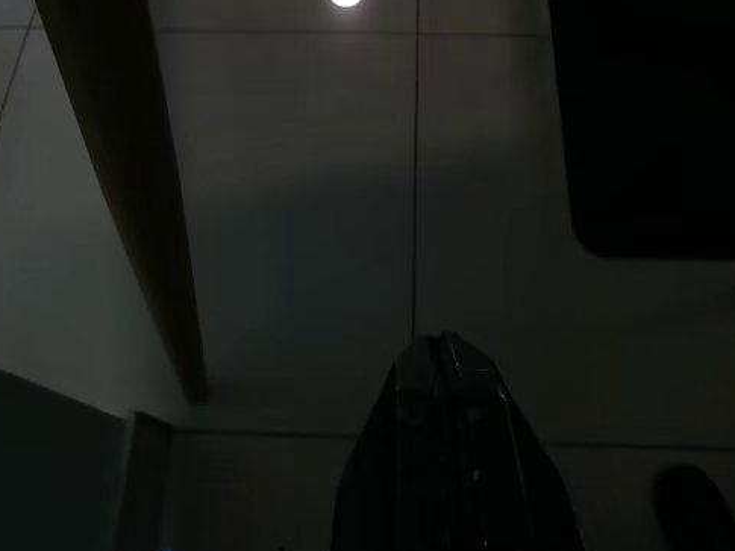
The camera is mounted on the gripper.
> For this image, is the camera closer to the point at (231, 391) or not, when compared with the point at (118, 548)?
No
> Which has more distance from the camera: the point at (162, 146) or the point at (503, 28)?
The point at (503, 28)
> Along the viewing direction, how far away is the point at (420, 273)? A rough figure will do.
77 cm
